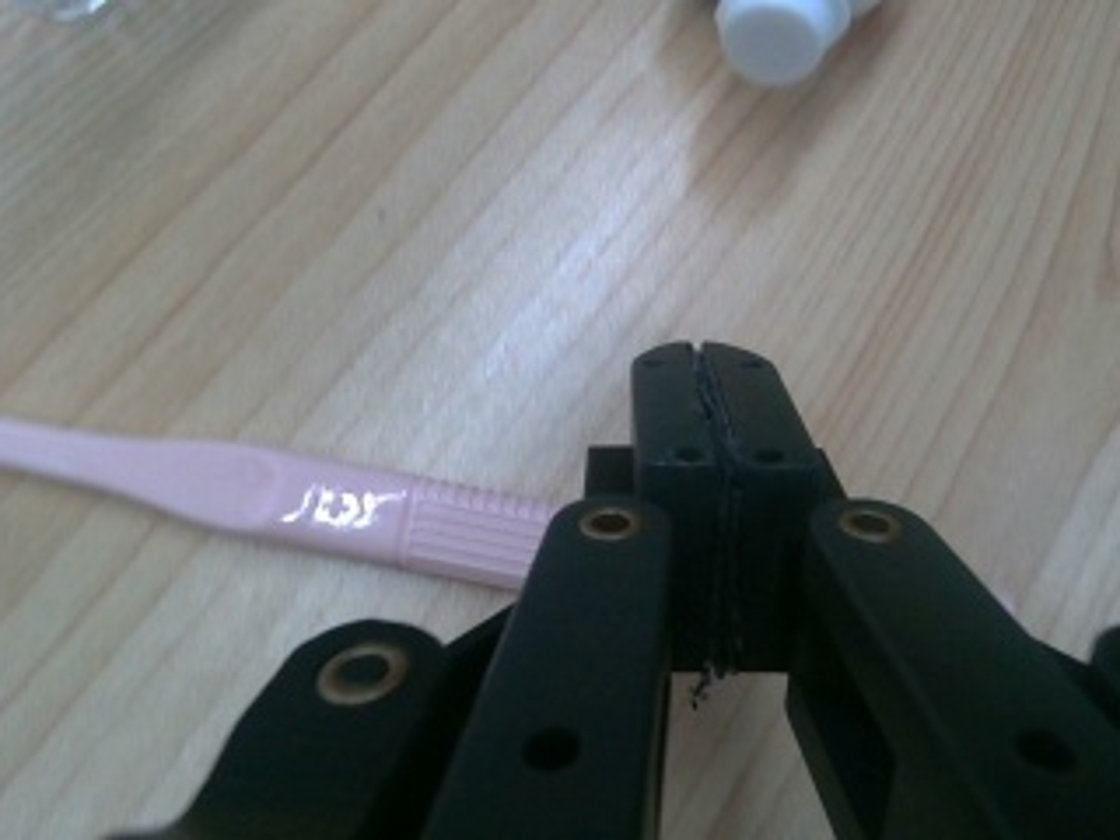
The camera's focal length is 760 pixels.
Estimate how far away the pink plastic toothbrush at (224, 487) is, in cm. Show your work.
Real size ≈ 1.2 cm
Opposite edges: (216, 526), (233, 444)
Size in pixels = √((233 - 216)² + (526 - 444)²) = 84 px
Distance = focal length × real size / size in pixels = 760 × 1.2 / 84 = 10.9 cm
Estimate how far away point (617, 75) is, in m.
0.133
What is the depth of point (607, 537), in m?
0.073
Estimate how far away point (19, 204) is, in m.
0.116
